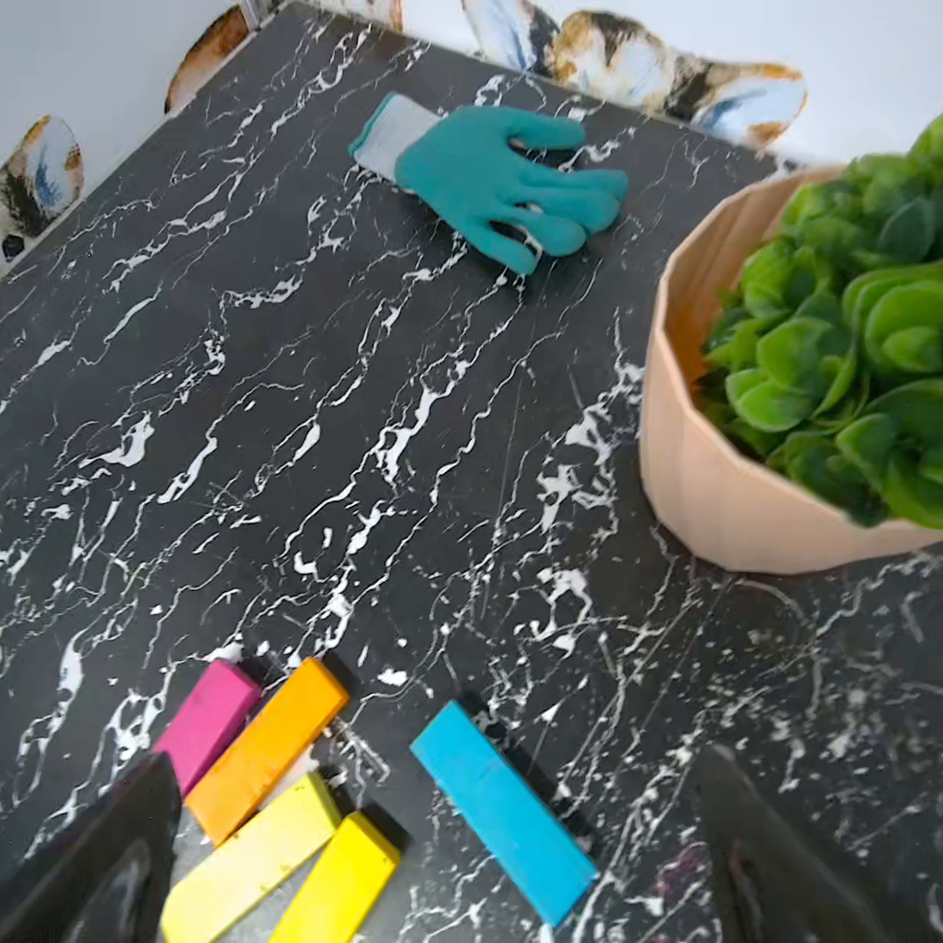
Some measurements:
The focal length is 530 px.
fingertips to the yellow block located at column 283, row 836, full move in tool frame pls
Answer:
left 3.0 in, down 6.4 in, forward 3.5 in
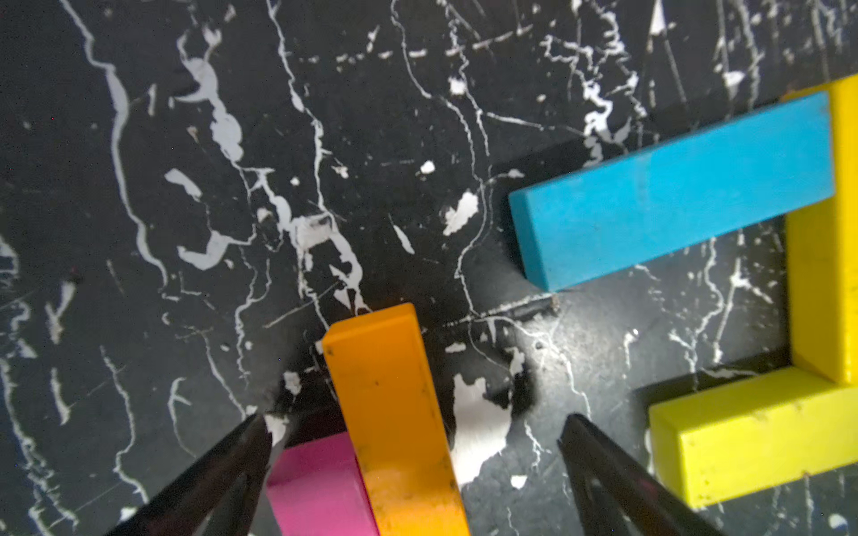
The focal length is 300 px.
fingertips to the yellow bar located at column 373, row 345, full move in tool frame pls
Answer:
left 0.5 in, up 1.1 in, forward 0.2 in
